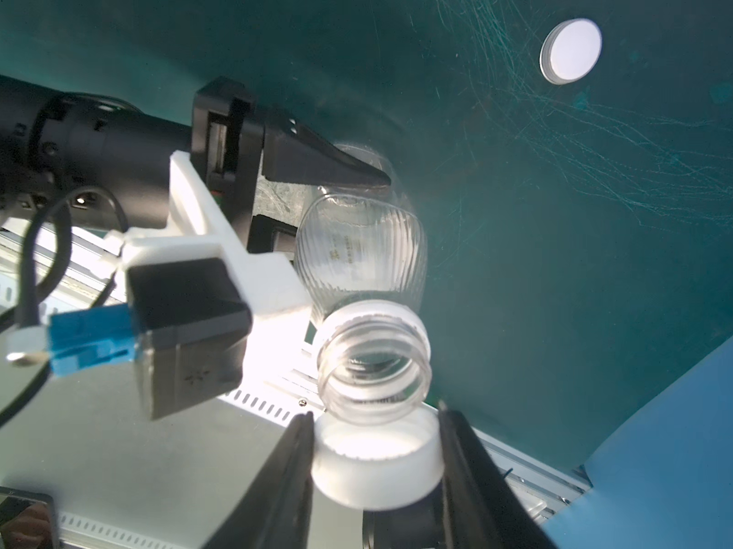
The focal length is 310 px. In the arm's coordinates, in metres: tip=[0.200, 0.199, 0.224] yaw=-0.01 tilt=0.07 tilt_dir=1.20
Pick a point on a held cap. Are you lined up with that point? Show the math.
Held cap: pixel (375, 467)
Spot straight below the gripper: (368, 219)
Offset right in the picture ≈ -0.003 m
Offset up in the picture ≈ 0.009 m (measured in the arm's xy plane; from this camera angle, the point appears below the landing spot)
Picture right, in the arm's axes = (cos(yaw), sin(yaw)) = (cos(-0.01), sin(-0.01)) = (1.000, -0.010)
Picture up, in the arm's axes = (-sin(yaw), cos(yaw)) = (0.010, 1.000)
Move = offset right × picture right + offset up × picture up = -0.003 × (1.000, -0.010) + 0.009 × (0.010, 1.000) = (-0.003, 0.009) m
Goal = tip + move = (0.200, 0.199) + (-0.003, 0.009) = (0.197, 0.208) m
Length of the move = √((-0.003)² + 0.009²) = 0.009 m
Lined up (within 0.02 m)? 0.009 < 0.02, so yes
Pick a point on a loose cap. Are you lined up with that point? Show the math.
Loose cap: pixel (571, 49)
Spot straight below the gripper: (368, 219)
Offset right in the picture ≈ 0.155 m
Offset up in the picture ≈ 0.131 m
Picture right, in the arm's axes = (cos(yaw), sin(yaw)) = (cos(-0.01), sin(-0.01)) = (1.000, -0.010)
Picture up, in the arm's axes = (-sin(yaw), cos(yaw)) = (0.010, 1.000)
Move = offset right × picture right + offset up × picture up = 0.155 × (1.000, -0.010) + 0.131 × (0.010, 1.000) = (0.156, 0.129) m
Goal = tip + move = (0.200, 0.199) + (0.156, 0.129) = (0.356, 0.328) m
Length of the move = √(0.156² + 0.129²) = 0.202 m
Lined up (within 0.02 m)? 0.202 ≥ 0.02, so no
